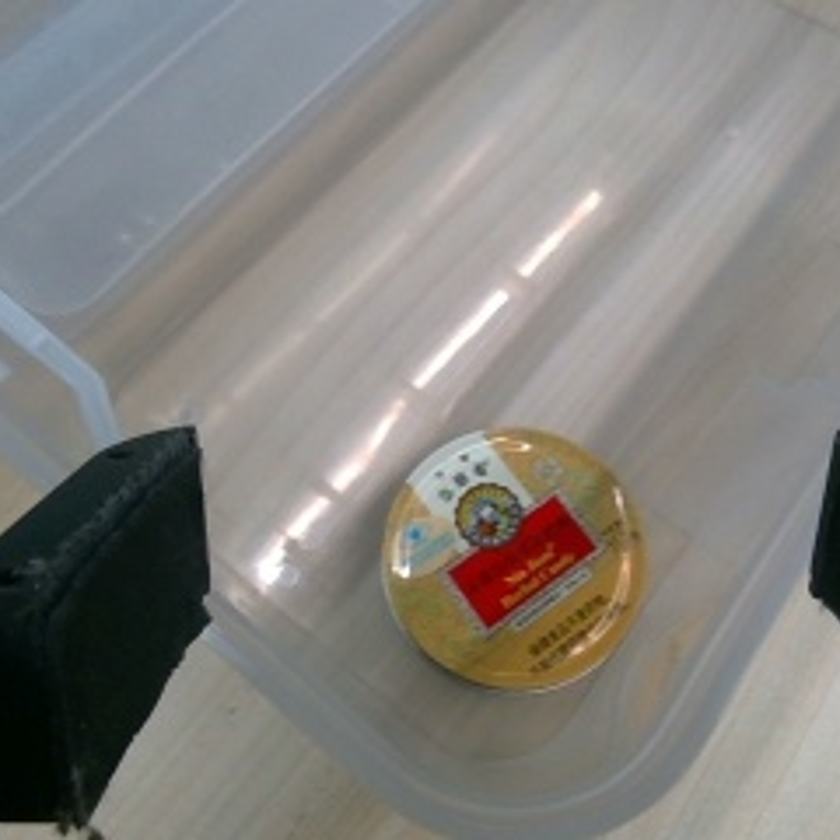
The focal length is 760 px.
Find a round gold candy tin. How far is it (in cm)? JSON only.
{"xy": [512, 547], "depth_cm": 20.2}
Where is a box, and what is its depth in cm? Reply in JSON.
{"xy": [337, 229], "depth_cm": 27.2}
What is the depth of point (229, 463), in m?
0.24
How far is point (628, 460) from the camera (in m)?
0.24
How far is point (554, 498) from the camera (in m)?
0.21
